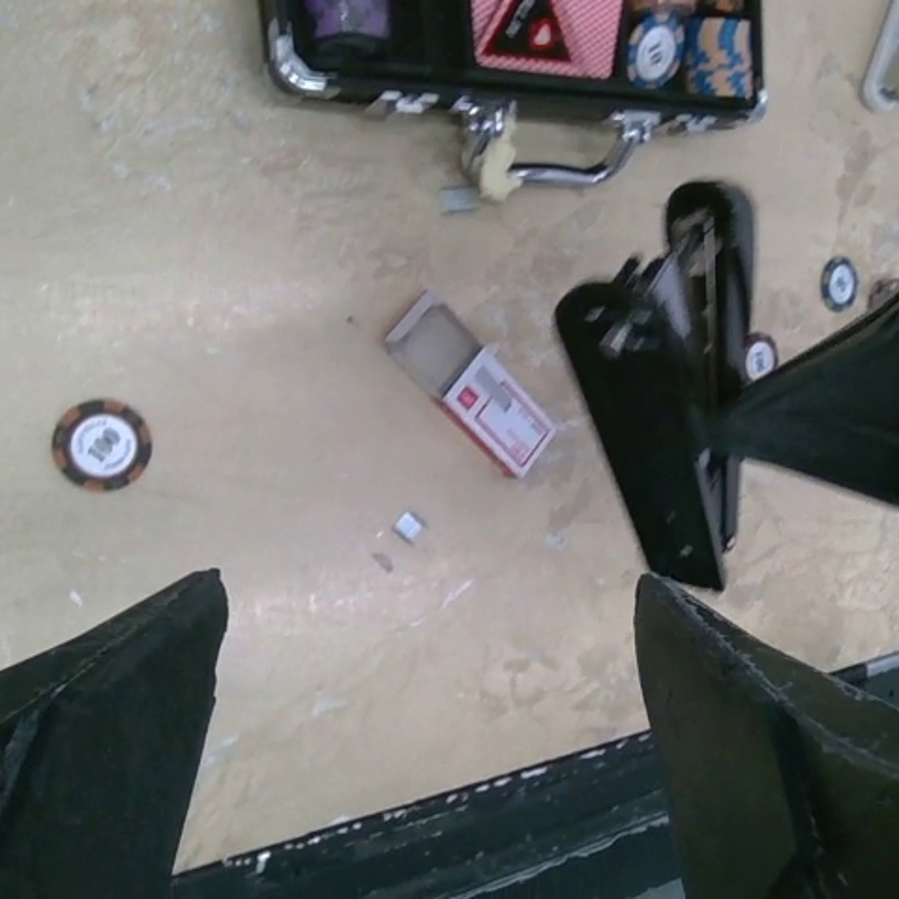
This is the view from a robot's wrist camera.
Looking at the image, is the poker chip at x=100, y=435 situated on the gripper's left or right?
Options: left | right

left

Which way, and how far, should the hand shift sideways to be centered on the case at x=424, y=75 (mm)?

left by 13 millimetres

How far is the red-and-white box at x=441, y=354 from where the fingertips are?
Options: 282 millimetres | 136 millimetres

282 millimetres

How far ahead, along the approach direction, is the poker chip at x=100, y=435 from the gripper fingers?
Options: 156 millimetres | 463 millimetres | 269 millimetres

156 millimetres

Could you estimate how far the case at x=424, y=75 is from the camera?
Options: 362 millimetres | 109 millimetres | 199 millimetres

362 millimetres

